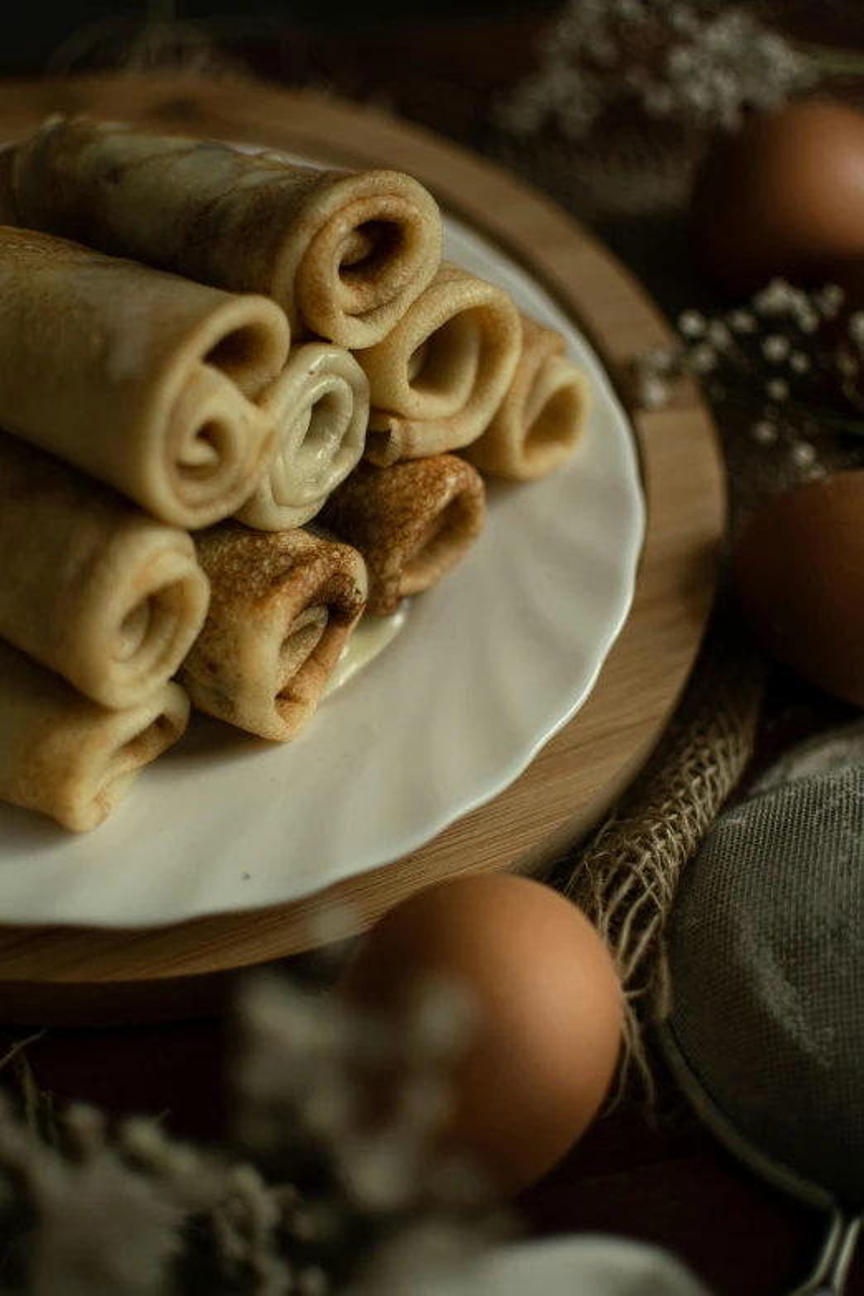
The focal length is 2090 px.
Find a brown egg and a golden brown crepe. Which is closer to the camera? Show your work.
Brown egg: pixel (515, 1012), depth ≈ 33.8 cm
Golden brown crepe: pixel (239, 222), depth ≈ 38.7 cm
Depths: 33.8 < 38.7
Closer: brown egg
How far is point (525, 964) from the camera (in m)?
0.34
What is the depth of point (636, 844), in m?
0.40
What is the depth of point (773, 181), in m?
0.51
